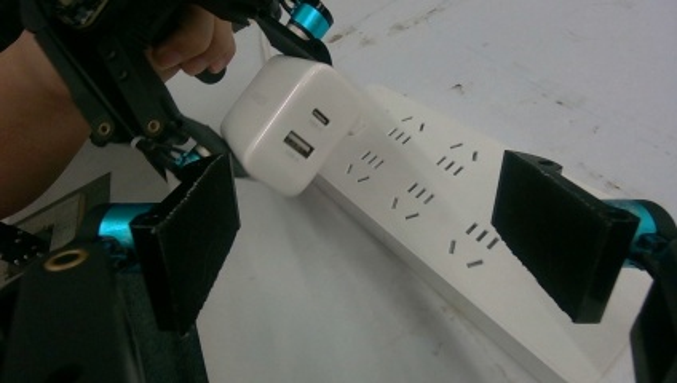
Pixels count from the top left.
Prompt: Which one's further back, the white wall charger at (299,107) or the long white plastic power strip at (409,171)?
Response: the long white plastic power strip

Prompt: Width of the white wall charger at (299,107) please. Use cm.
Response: 4.7cm

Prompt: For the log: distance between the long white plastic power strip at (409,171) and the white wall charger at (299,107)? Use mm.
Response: 109mm

